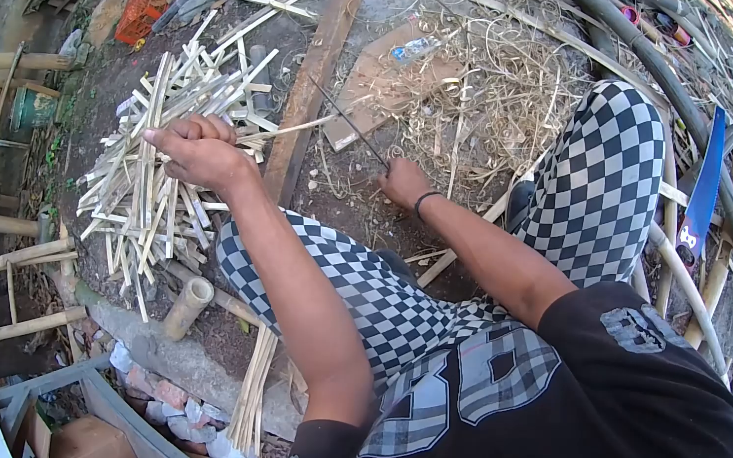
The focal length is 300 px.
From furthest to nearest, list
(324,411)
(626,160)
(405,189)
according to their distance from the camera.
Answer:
(405,189)
(324,411)
(626,160)

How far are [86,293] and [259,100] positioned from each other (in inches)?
45.64

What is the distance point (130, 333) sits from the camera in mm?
796

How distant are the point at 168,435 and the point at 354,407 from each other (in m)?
1.030

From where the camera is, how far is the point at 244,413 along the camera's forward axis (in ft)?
2.093

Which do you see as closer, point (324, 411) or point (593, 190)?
point (593, 190)

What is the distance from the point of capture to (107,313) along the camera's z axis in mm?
844

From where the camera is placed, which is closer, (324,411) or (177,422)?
(324,411)

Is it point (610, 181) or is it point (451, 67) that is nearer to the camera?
point (610, 181)

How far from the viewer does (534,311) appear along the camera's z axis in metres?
0.291

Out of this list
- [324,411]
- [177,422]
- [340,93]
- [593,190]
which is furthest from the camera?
[177,422]

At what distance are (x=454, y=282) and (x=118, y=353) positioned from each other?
1154 mm

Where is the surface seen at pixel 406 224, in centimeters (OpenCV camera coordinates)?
(8.9, -1.0, 66.9)

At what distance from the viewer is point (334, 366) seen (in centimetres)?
32.1

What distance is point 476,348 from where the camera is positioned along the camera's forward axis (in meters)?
0.295

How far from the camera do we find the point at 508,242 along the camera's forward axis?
0.360m

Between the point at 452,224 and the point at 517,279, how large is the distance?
0.133 m

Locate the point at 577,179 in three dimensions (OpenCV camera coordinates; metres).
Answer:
(0.233, -0.057, 0.272)

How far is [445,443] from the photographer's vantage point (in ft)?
0.635

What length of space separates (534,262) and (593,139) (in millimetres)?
164

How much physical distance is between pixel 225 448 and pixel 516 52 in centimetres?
137.8

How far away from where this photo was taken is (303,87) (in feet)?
2.165

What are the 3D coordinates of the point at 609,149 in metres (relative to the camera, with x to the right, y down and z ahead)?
(0.252, -0.085, 0.232)
